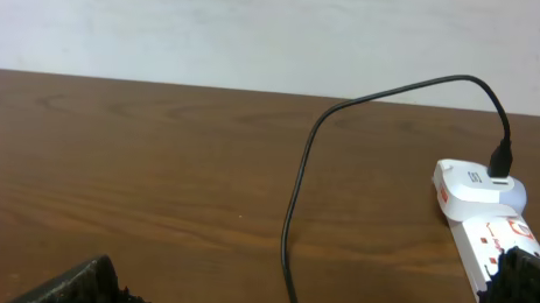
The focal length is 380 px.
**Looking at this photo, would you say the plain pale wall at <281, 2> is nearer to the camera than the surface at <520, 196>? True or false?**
False

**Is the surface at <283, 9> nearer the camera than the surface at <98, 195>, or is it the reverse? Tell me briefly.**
The surface at <98, 195> is closer to the camera.

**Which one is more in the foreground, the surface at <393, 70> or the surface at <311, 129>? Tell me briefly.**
It looks like the surface at <311, 129> is nearer.

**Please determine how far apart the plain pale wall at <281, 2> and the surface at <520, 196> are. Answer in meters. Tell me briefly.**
Close to 0.407 m.

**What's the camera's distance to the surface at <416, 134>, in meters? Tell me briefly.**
The depth is 0.500 m.

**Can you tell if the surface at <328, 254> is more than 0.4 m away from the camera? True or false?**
False

